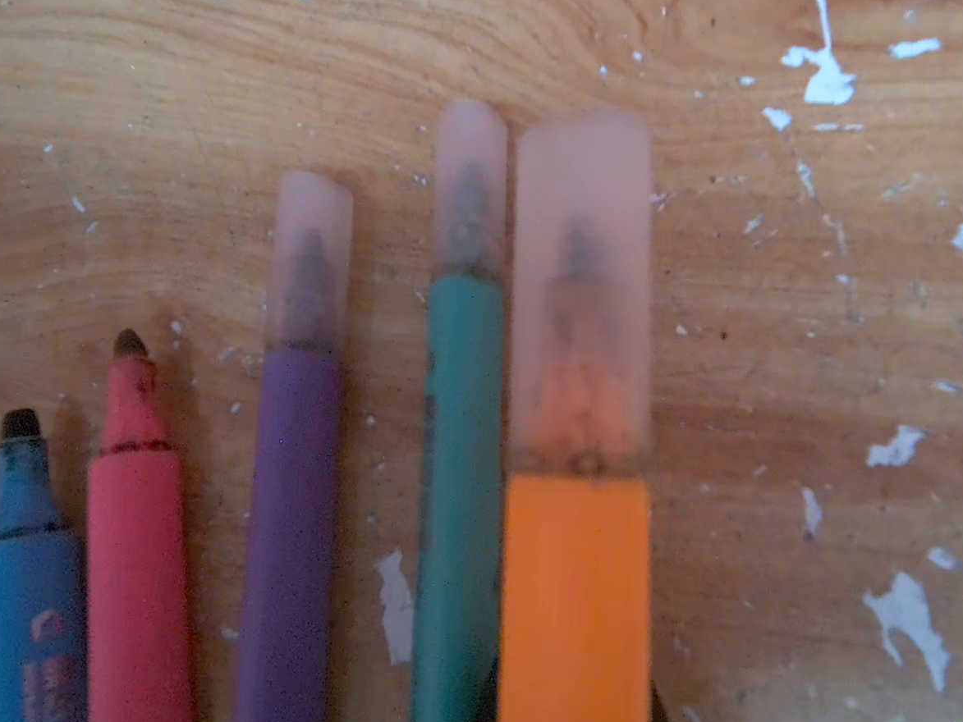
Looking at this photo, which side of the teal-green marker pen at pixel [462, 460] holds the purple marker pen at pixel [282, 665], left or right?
left
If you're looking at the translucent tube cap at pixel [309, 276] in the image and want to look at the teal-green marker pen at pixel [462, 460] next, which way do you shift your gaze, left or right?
right
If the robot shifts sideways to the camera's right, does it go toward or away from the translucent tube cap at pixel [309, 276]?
away from
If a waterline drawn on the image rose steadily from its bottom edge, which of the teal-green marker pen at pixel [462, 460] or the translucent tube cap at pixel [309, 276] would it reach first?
the teal-green marker pen
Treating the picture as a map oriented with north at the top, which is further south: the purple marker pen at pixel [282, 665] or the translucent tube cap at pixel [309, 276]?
the purple marker pen
